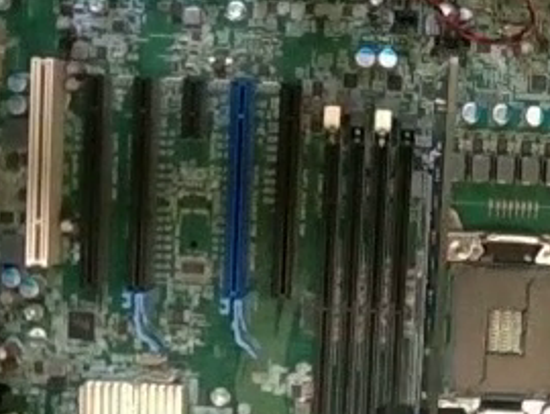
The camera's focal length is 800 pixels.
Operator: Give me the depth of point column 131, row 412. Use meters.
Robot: I'd estimate 0.353 meters.
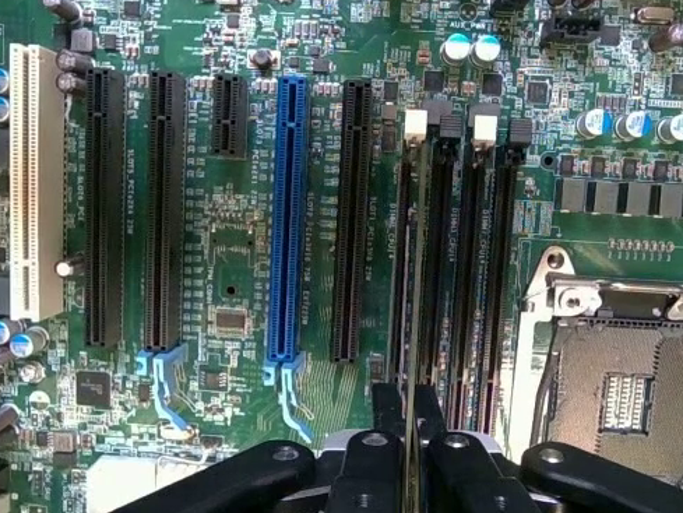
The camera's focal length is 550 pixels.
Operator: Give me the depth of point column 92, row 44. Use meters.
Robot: I'd estimate 0.179 meters.
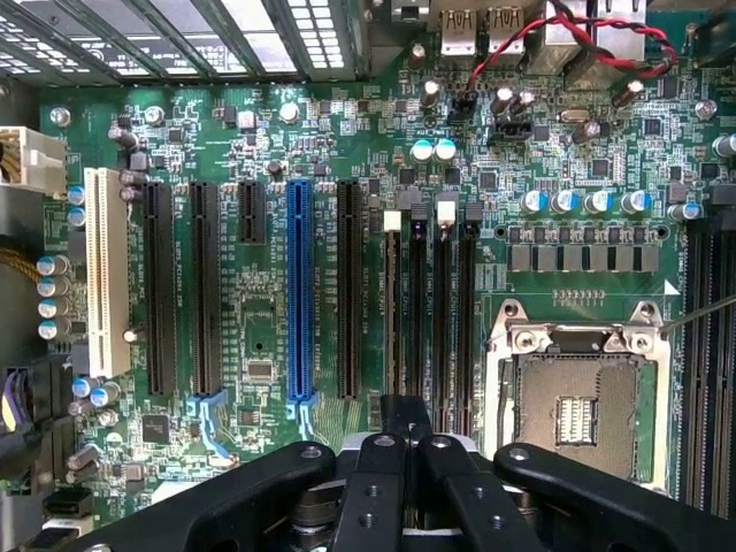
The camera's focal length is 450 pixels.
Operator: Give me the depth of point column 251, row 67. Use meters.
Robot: I'd estimate 0.179 meters.
